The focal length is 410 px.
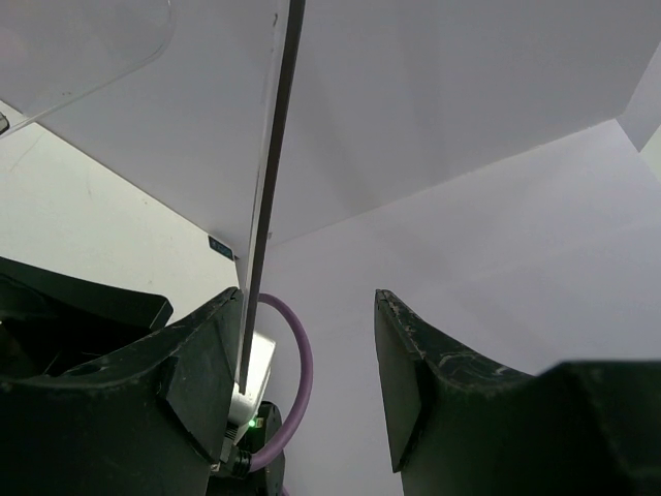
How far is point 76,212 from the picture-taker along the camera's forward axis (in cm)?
55.8

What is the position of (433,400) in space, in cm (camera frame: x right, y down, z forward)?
(1.7, 2.3, 6.3)

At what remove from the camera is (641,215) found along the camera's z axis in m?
0.802

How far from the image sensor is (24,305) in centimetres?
19.2

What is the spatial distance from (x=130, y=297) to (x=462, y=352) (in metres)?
0.174

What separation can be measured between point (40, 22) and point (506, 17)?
24.03 inches

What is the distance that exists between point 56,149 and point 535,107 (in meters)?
0.845

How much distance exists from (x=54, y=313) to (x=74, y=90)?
45.4 centimetres

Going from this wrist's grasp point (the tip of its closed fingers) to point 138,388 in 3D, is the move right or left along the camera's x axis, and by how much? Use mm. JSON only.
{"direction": "left", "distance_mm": 25}

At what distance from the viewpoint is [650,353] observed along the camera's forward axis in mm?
725

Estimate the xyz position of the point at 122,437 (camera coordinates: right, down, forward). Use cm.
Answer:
(-3.0, 2.8, 6.1)

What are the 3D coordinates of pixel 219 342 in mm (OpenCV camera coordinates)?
(-28, 25, 112)

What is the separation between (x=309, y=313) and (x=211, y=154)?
0.448 metres

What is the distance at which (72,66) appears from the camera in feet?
1.622

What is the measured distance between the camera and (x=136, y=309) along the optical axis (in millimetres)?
200

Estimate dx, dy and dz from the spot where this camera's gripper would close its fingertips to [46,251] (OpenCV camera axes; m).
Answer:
(-0.331, -0.017, 0.340)

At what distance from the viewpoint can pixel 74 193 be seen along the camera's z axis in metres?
0.569

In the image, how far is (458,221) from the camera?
3.030ft

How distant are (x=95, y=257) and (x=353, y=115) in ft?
1.532

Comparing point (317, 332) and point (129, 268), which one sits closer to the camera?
point (129, 268)

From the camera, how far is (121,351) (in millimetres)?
87

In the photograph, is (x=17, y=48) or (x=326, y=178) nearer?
(x=17, y=48)

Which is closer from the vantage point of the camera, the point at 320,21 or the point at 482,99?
the point at 320,21

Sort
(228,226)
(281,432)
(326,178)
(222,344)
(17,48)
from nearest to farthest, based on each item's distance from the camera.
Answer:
(222,344) < (281,432) < (17,48) < (326,178) < (228,226)

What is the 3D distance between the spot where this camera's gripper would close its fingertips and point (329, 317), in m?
0.817

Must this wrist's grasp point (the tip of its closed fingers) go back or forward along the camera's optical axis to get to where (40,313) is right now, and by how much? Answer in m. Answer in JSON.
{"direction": "forward", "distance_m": 0.044}

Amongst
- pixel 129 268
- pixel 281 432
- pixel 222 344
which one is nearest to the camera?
pixel 222 344
